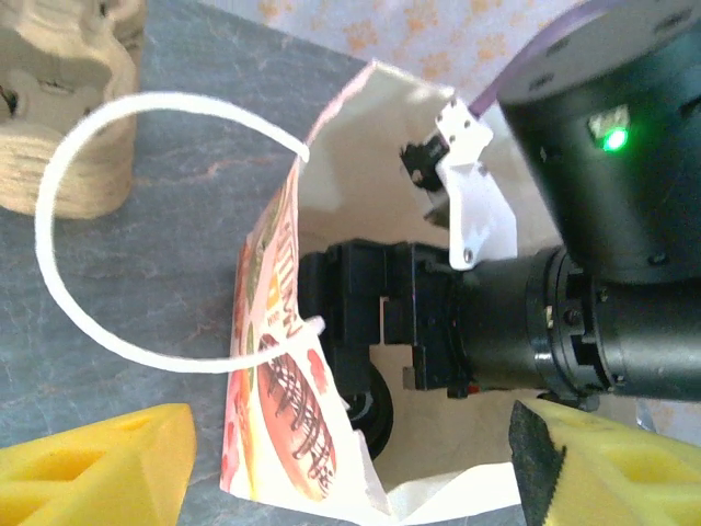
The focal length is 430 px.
In the photo, the brown cup carrier at (64, 63) is found to the left of the gripper.
The approach-axis offset between the TCP and the brown cup carrier at (64, 63) is 27 cm.
The up/down move of the end effector in its own frame that lines it up with the brown cup carrier at (64, 63) is 7 cm up.
